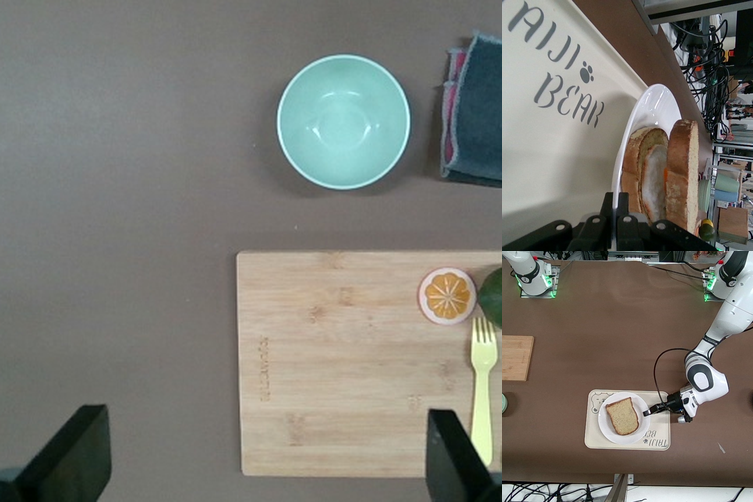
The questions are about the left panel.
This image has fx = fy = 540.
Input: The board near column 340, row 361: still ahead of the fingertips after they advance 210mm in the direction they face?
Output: Yes.
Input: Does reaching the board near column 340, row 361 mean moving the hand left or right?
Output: Right.
